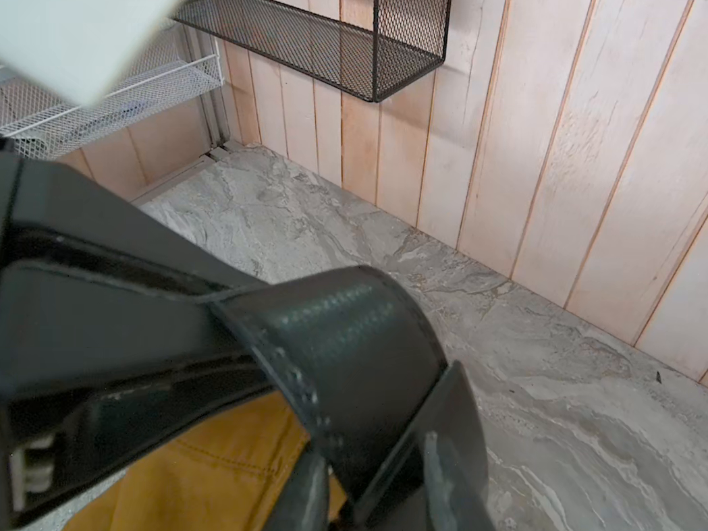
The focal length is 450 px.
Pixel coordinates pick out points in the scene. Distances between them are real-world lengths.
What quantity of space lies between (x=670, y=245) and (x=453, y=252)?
0.25 meters

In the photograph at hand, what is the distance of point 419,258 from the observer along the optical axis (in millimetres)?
594

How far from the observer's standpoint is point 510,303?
538 millimetres

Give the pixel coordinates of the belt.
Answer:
[347,341]

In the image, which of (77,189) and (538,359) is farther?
(538,359)

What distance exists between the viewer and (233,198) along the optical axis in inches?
27.56

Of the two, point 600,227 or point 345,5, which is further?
point 345,5

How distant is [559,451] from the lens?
16.80 inches

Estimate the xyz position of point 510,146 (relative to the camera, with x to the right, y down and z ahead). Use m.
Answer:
(0.170, -0.122, 0.471)

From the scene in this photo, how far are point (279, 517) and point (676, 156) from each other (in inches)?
17.12

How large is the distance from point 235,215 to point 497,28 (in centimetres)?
43.2

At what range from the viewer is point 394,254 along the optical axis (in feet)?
1.97

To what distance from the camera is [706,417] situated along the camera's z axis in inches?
17.21

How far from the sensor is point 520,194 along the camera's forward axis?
0.50 metres

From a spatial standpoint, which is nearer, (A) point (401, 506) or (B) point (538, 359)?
(A) point (401, 506)

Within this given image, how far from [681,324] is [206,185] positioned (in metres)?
0.65

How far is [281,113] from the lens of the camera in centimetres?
70.7

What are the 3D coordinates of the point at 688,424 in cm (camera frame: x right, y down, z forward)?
(32.1, 14.0, 43.3)
